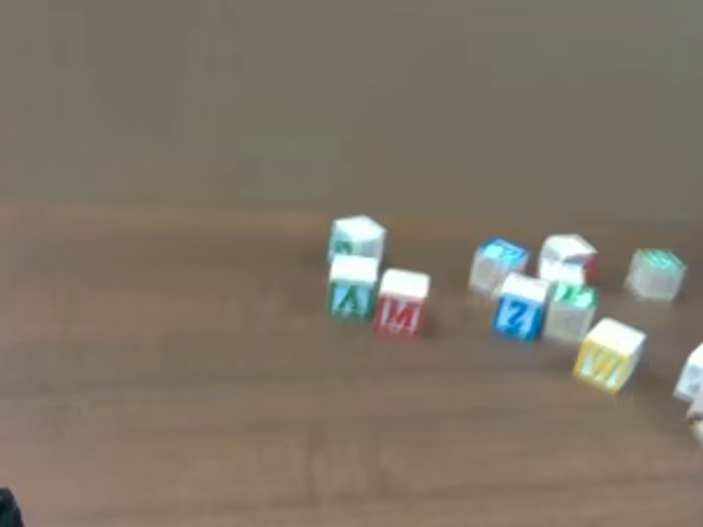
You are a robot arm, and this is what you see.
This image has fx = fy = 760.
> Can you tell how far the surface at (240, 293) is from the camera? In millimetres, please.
520
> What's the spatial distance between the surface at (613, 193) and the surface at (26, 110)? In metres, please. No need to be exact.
0.51
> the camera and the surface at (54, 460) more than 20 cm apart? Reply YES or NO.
YES
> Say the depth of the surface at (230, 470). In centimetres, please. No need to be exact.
37
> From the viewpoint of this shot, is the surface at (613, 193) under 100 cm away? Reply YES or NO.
YES
